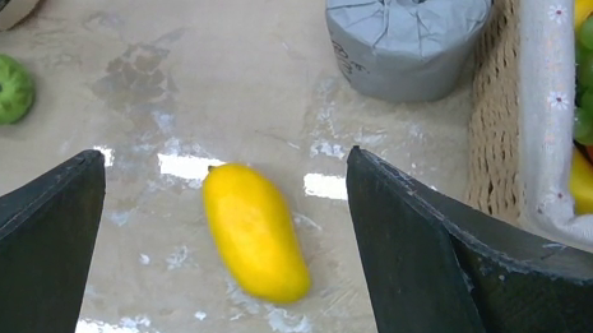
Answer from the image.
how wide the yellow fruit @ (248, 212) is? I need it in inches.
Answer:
2.4
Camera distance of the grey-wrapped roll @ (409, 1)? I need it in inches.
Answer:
13.9
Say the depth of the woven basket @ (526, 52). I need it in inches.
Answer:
10.2
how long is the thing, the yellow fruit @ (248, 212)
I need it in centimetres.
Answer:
11.1
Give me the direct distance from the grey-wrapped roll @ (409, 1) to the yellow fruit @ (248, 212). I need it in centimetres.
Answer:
19.5
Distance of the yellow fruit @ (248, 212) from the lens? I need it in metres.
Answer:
0.387
